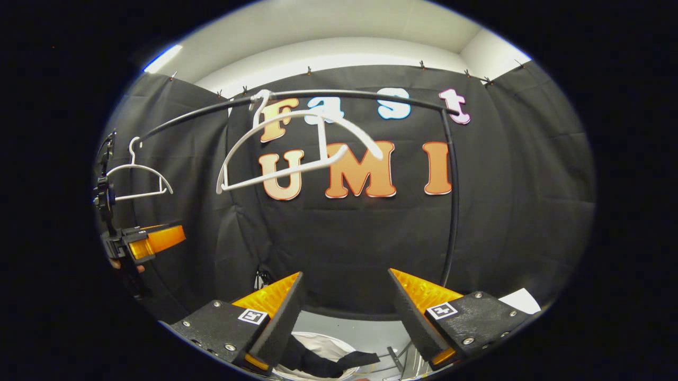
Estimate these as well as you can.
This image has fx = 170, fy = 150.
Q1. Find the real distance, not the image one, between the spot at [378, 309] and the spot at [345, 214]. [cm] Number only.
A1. 94

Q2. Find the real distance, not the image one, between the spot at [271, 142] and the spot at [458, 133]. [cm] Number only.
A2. 121

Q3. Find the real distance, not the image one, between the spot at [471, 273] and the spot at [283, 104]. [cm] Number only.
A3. 191

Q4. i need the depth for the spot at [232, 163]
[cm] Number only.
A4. 106

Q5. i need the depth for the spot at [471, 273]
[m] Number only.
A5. 0.78

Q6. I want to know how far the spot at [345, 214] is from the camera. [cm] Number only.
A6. 92

